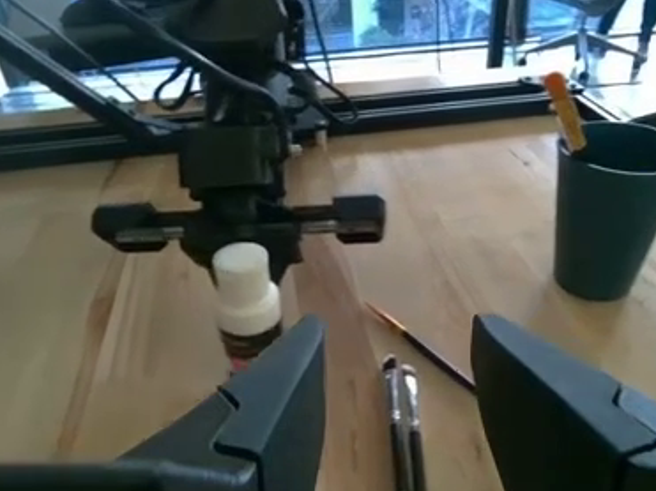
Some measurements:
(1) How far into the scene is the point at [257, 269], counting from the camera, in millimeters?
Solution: I'd estimate 338 mm.
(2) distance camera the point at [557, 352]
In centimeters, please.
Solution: Around 8.4 cm.
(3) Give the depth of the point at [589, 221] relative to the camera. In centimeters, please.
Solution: Close to 35.9 cm.
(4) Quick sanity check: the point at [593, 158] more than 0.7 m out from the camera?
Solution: No.
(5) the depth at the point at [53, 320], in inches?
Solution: Roughly 16.3 in from the viewpoint.
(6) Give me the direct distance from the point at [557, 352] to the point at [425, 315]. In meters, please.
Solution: That's roughly 0.315 m.
